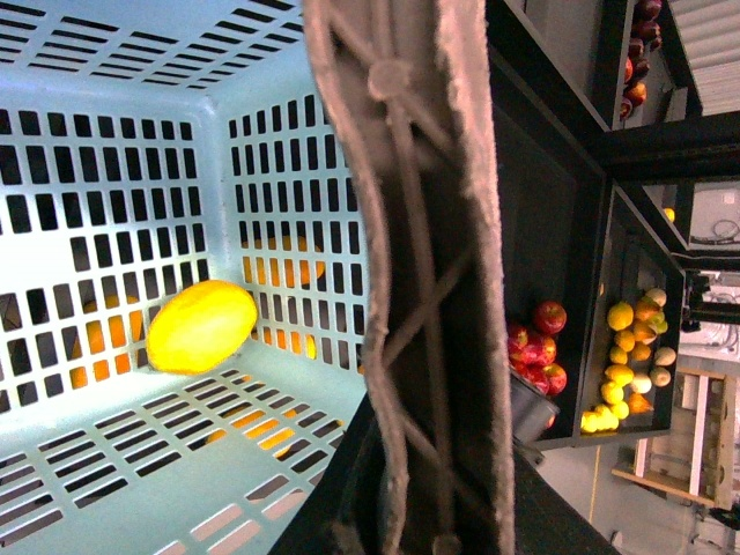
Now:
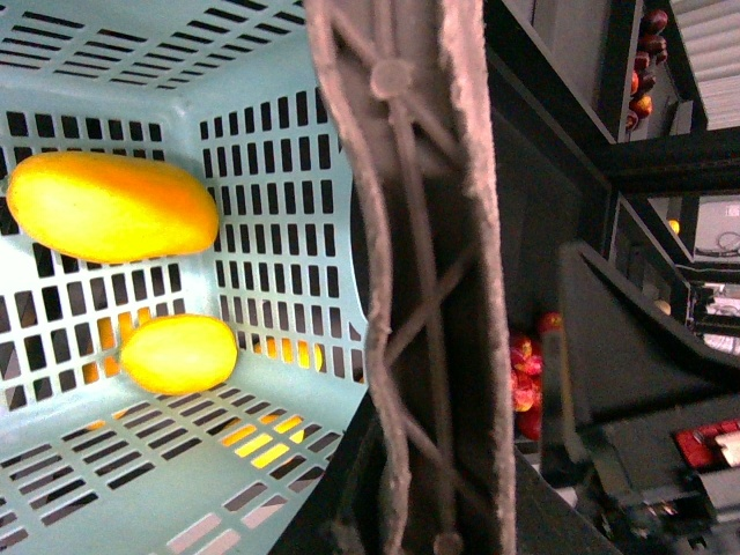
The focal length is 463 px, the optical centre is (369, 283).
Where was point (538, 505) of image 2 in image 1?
on the gripper
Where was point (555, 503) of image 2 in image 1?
on the gripper
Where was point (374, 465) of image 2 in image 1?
on the gripper
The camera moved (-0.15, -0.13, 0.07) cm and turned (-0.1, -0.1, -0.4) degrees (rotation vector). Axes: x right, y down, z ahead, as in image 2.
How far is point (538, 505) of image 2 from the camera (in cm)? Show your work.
In image 1: it moves with the camera, so can't triangulate
Depth by eye ≈ 6.8 cm
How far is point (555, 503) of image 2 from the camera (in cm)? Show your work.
In image 1: it moves with the camera, so can't triangulate
Depth by eye ≈ 6.8 cm
